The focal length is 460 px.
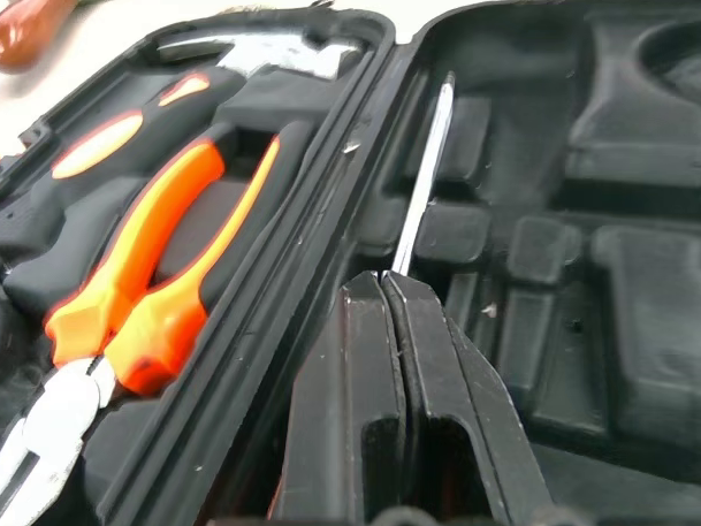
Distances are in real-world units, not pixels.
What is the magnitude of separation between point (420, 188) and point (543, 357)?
63 millimetres

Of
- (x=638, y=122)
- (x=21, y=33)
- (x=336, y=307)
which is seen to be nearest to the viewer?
(x=336, y=307)

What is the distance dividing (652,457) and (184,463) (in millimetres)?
91

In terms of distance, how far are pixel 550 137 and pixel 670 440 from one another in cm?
10.0

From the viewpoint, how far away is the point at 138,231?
5.39 inches

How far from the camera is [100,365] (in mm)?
110

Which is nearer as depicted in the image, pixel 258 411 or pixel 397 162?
pixel 258 411

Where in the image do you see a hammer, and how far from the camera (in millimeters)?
[275, 59], 200 millimeters

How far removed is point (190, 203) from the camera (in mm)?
153

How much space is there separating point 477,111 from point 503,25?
4.9cm

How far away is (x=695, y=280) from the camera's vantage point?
9.9 centimetres

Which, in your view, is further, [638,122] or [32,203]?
[32,203]

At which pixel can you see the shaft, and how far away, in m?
(425, 169), 0.144 m

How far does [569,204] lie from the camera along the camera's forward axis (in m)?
0.135

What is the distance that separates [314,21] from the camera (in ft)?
0.682

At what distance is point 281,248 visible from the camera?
0.117m

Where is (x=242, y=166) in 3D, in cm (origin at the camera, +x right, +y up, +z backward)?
(-4.0, 3.6, -16.6)

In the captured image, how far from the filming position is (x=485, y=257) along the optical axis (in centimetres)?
11.2

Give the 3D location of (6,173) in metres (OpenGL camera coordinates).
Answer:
(-0.130, 0.034, -0.168)
